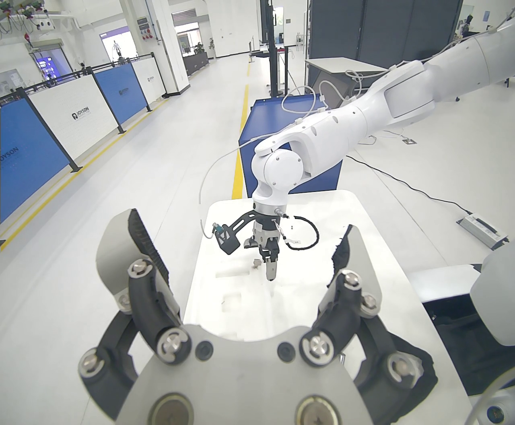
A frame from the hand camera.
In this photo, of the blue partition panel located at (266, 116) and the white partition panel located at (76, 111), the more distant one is the white partition panel.
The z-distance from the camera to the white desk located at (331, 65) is 2285 mm.
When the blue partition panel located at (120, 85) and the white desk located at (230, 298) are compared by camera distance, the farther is the blue partition panel.
